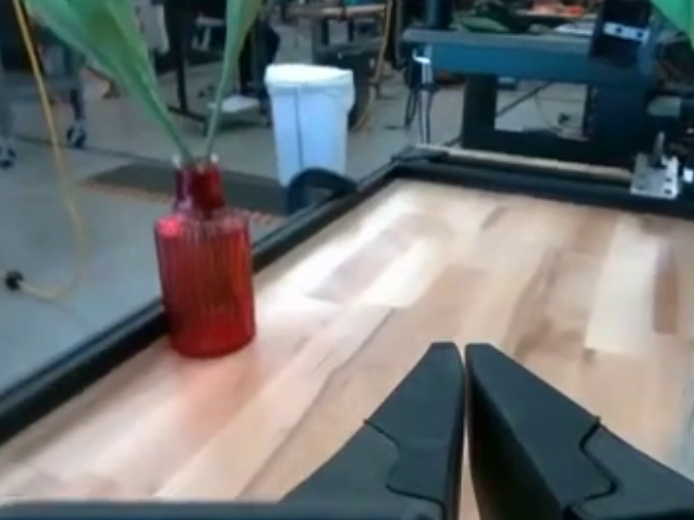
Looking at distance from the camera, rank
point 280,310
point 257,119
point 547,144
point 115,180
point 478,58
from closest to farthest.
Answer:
point 280,310, point 478,58, point 547,144, point 115,180, point 257,119

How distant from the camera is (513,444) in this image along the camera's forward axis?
0.072 m

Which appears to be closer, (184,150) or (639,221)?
(184,150)

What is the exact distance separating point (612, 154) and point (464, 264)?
0.594 metres

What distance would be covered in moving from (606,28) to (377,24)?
470.2cm

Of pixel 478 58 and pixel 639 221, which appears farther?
pixel 478 58

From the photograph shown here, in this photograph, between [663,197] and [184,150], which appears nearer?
[184,150]

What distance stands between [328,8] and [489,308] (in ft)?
14.536

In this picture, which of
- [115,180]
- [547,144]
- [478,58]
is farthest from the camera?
[115,180]

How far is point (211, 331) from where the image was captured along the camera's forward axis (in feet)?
1.401

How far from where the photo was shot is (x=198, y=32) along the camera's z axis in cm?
456.3

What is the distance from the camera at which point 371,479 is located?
6.2 cm

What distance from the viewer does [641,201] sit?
2.247ft

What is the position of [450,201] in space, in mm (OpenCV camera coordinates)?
(119, -66, 718)

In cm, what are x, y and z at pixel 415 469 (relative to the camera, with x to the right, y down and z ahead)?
(0.7, 2.1, 6.4)

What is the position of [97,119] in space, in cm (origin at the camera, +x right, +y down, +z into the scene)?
(-170.8, -97.3, 456.0)

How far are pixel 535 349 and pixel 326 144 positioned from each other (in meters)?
2.823

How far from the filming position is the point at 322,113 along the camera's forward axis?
3.095 meters

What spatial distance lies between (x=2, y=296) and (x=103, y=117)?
2.658 m

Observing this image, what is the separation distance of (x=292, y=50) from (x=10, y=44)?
1770 millimetres

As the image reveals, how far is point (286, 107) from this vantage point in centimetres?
313.2

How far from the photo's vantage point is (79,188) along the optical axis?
10.901ft

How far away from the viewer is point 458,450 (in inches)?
2.73
